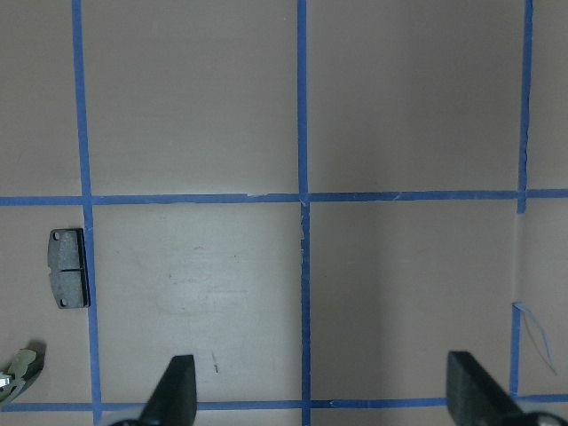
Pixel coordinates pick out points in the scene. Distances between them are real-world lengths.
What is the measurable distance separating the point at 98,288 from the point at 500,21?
52.9 cm

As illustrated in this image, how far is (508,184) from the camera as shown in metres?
0.46

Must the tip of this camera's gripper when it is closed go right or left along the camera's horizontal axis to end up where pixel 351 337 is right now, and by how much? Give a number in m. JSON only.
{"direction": "right", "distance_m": 0.061}

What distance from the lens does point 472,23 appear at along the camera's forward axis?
0.44m

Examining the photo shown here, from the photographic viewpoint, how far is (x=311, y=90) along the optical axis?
0.45m

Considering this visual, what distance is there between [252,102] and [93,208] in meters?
0.21

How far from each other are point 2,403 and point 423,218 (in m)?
0.50

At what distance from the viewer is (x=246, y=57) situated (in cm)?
44.3

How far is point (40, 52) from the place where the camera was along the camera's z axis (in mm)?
442

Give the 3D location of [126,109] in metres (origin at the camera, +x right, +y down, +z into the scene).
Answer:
(-0.174, -0.114, 0.447)

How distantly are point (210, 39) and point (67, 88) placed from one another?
16.5cm

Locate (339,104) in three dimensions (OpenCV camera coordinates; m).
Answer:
(0.058, -0.120, 0.448)

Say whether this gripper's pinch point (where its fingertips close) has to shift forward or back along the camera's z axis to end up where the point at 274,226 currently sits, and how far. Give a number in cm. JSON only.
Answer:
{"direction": "forward", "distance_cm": 29.9}

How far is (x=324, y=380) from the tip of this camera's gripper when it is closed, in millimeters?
343

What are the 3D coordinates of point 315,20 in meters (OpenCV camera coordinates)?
(0.031, -0.208, 0.441)

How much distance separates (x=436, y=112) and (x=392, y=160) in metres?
0.07

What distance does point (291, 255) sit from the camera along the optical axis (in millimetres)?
462

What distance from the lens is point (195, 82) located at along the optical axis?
17.54 inches

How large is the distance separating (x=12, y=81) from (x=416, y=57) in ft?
1.44

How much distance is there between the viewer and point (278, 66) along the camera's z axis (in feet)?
1.46

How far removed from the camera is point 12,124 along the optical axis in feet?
1.47

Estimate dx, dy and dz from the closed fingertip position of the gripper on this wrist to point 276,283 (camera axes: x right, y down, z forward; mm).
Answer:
(-24, 20, 305)
